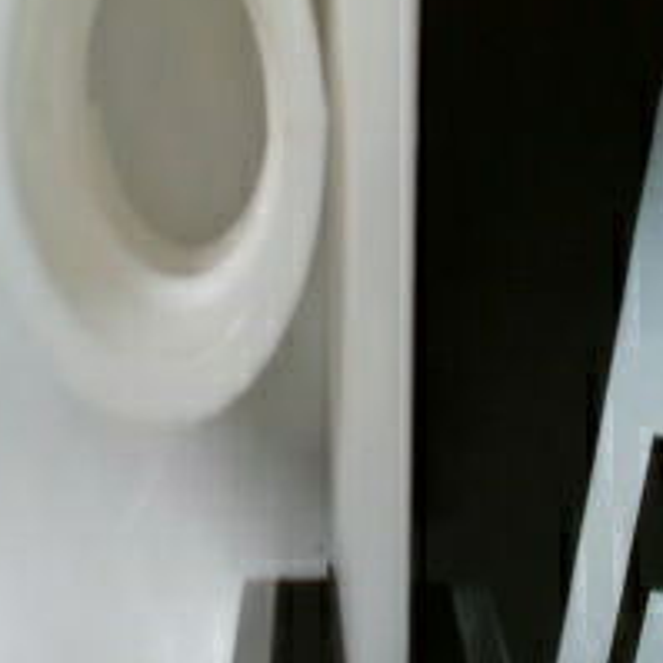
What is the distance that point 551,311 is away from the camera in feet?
0.325

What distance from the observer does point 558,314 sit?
0.326 feet

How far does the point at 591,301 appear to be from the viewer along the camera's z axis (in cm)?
9.9

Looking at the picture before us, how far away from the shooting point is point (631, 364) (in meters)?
0.102

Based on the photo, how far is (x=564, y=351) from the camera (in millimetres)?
101

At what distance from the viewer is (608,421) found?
0.341ft

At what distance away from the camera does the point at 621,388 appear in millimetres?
103

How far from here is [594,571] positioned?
0.109m
